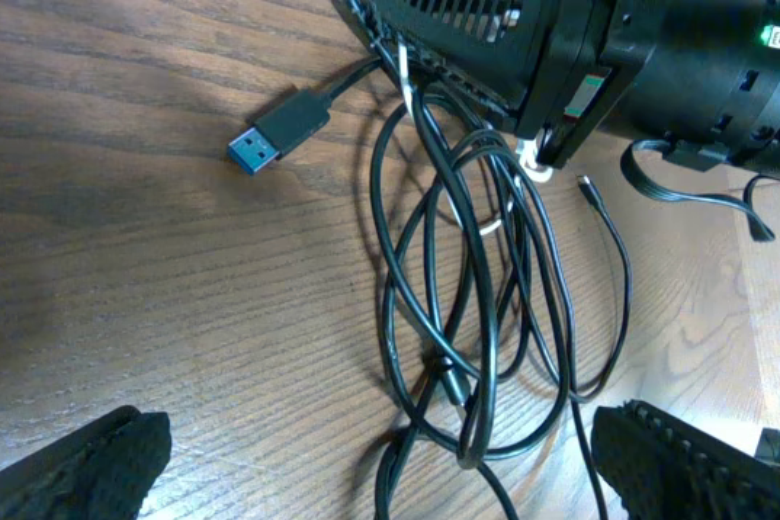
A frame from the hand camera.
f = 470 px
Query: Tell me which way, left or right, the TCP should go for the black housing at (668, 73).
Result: Right
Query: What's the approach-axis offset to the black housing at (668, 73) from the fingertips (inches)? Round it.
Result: Approximately 3 in
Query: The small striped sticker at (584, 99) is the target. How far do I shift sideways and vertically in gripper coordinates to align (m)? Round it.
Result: Right 0.07 m and up 0.05 m
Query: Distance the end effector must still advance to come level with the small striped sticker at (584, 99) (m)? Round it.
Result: Approximately 0.09 m
